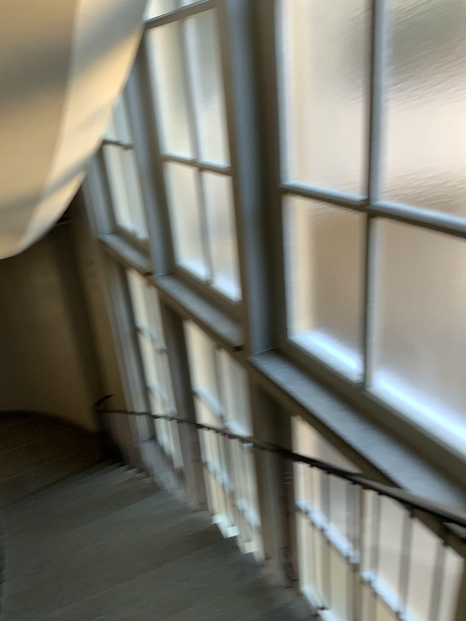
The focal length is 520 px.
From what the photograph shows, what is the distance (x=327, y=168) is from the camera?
2.28 meters

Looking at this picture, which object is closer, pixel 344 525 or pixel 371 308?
pixel 371 308

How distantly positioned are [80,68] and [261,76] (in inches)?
34.3

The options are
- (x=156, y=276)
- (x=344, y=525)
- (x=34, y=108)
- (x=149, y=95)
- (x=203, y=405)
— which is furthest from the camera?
(x=203, y=405)

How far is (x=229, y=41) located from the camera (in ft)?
7.91

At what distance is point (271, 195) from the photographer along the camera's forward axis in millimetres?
2610

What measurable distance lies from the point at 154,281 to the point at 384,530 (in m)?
2.46

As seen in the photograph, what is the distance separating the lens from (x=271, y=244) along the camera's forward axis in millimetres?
2740

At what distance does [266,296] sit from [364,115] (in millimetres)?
1212

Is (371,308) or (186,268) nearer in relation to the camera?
(371,308)

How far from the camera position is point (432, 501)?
6.37ft

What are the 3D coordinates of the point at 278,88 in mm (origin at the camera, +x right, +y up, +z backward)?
(219, 1058, -2454)

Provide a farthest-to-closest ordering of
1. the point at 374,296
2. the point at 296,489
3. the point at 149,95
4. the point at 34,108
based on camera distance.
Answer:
the point at 149,95 → the point at 296,489 → the point at 34,108 → the point at 374,296

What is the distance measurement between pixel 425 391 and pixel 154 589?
203 centimetres

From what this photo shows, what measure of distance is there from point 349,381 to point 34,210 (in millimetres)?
3016

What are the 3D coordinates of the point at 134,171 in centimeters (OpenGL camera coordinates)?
(-76, 108, -402)

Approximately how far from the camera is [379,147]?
6.32 ft

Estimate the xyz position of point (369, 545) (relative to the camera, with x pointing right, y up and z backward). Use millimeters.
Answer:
(707, -1217, -2704)

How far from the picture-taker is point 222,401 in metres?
4.01

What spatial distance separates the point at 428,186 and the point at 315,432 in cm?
134

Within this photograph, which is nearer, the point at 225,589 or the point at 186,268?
the point at 225,589

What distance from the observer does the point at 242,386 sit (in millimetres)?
3205

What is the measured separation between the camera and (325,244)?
7.54 ft
